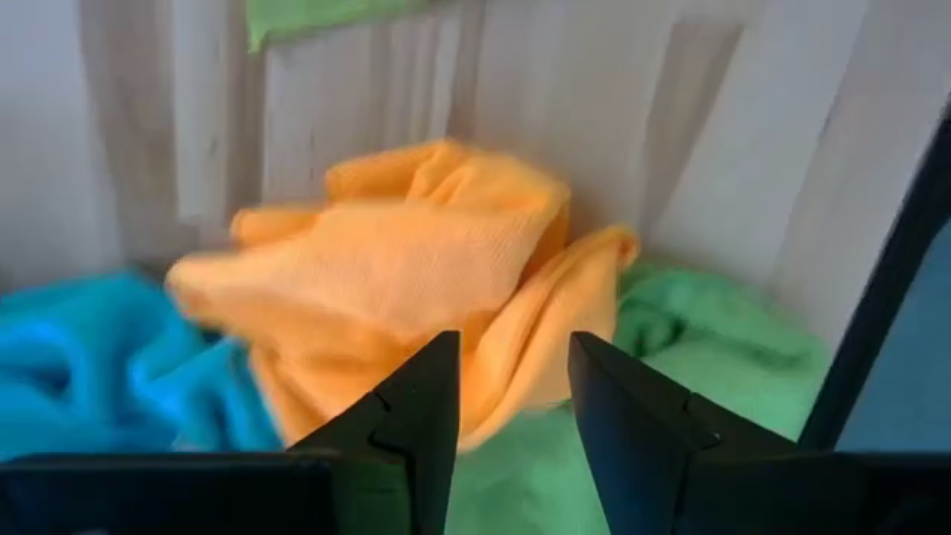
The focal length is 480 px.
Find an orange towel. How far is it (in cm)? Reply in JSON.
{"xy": [427, 254], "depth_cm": 18.5}
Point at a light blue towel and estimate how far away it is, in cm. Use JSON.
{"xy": [121, 384], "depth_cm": 24.8}
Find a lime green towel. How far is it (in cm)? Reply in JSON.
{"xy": [705, 332], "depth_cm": 23.5}
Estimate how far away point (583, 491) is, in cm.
27.8
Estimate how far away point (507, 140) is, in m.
0.230
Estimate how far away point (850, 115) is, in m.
0.222
